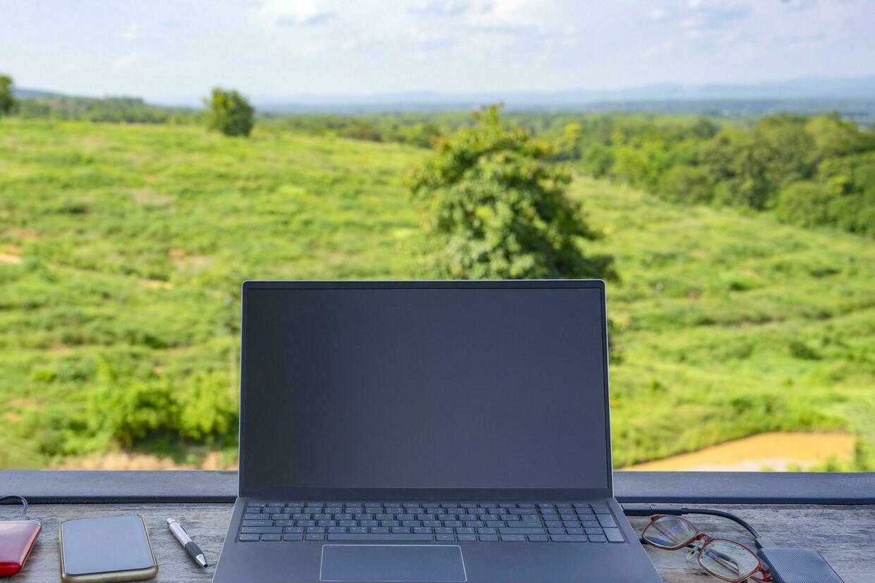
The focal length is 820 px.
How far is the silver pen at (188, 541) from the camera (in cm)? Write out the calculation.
Opposite edges: (167, 519), (206, 567)
Actual span across the line of sight ≈ 6.3 cm
Span in the image = √((206 - 167)² + (567 - 519)²) = 62 px
Depth = focal length × actual span / span in the image = 820 × 6.3 / 62 = 83.3 cm
